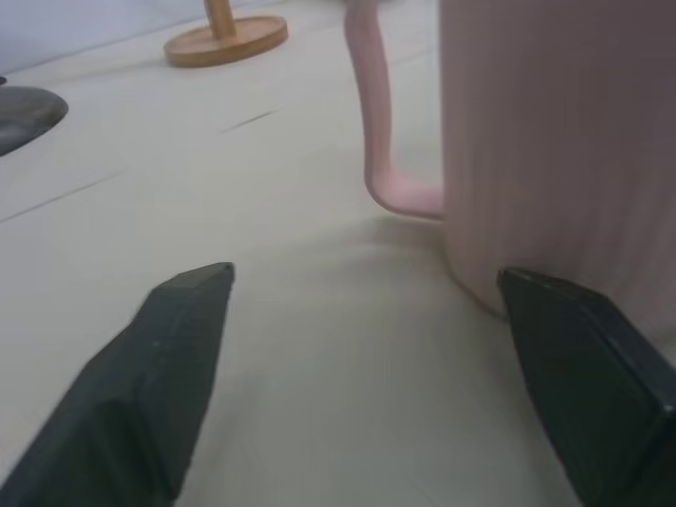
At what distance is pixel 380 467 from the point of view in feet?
0.312

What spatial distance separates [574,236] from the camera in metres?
0.085

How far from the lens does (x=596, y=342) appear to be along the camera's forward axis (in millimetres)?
66

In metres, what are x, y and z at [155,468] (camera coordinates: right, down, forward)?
(-0.028, 0.033, 0.063)

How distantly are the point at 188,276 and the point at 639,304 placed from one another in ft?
0.318

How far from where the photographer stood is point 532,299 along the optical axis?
83 mm

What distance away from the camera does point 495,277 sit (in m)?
0.103

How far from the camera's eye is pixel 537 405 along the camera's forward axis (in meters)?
0.080

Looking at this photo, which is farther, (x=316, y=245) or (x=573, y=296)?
(x=316, y=245)

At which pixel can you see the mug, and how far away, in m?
(570, 148), 0.074 m

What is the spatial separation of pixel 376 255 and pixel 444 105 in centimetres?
5.9

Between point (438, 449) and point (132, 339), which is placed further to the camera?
point (438, 449)

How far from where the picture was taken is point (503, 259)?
0.324ft

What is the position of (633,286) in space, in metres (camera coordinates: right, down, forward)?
(0.063, 0.007, 0.088)

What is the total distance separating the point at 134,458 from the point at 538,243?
0.085m

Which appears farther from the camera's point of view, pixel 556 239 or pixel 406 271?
pixel 406 271

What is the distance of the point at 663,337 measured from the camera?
95 mm
